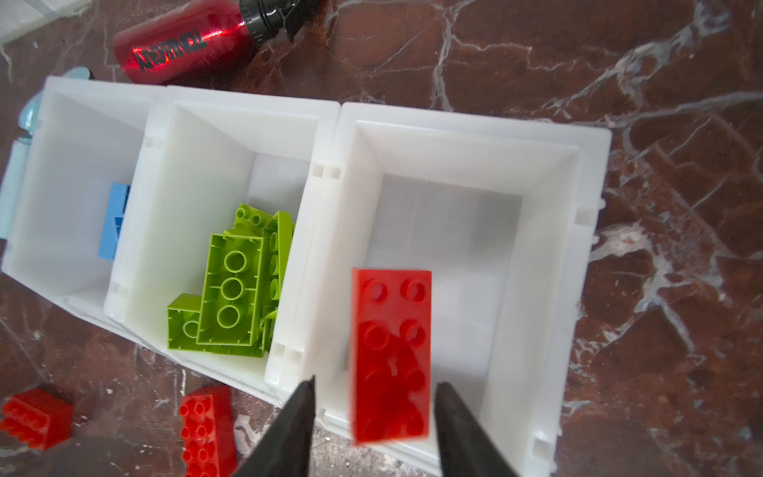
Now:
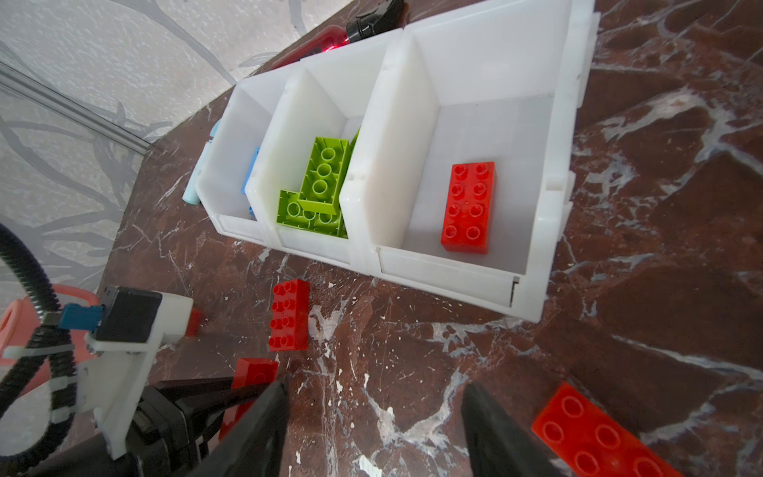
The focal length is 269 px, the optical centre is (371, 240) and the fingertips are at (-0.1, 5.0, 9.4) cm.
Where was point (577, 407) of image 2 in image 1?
out of view
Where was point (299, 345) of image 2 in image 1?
[225, 466]
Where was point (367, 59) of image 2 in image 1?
[286, 123]
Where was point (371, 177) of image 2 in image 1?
[307, 355]
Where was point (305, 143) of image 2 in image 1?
[196, 211]
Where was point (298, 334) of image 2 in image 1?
[222, 453]
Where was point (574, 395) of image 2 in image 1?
out of view
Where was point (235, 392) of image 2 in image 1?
out of view
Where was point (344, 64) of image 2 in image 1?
[247, 117]
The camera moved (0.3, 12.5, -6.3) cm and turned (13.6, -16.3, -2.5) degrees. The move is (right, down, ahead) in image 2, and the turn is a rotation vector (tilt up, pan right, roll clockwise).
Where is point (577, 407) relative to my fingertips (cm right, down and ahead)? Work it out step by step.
Match in image 1: out of view, so can't triangulate
Depth ≈ 14.1 cm
Right of the camera ≈ 10.8 cm
Down from the camera ≈ 8.2 cm
Offset = (right, down, depth) - fingertips = (10.8, 8.2, 14.1) - (-0.1, 5.0, 9.4) = (10.9, 3.2, 4.7) cm
If I closed now, would that point be between the fingertips? no
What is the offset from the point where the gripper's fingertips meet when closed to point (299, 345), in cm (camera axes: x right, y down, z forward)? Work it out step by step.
Match in image 1: (225, 466)
Lens distortion: small
Without the rotation = (225, 466) rotated by (-13.6, 16.3, 2.5) degrees = (277, 555)
Parallax in y = 555 - 345 = 210 px
Pixels from centre = 555 - 240 = 315 px
Depth = (focal length * move down - pixels from centre * move ahead) / parallax = (269 * 12.5 - 315 * (-6.3)) / 210 = (3362.5 - (-1984.5)) / 210 = 5347 / 210 = 25.5 cm
Right of the camera ≈ -6.8 cm
Down from the camera ≈ 9.3 cm
Offset = (right, down, depth) - fingertips = (-6.8, 9.3, 25.5) - (-0.1, 5.0, 9.4) = (-6.7, 4.3, 16.1) cm
If I closed now, would that point be between the fingertips? no
